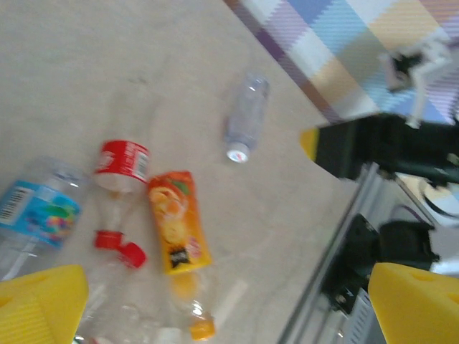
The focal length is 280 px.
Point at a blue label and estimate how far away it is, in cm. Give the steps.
Location: (36, 211)
Edge pixels: (30, 235), (47, 186)
Size in pixels = √((47 - 30)² + (235 - 186)²) = 52 px
True size ≈ 4.8 cm
Depth = focal length × true size / size in pixels = 280 × 4.8 / 52 = 25.8 cm
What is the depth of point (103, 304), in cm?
32.1
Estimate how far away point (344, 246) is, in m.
0.531
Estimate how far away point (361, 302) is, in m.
0.511
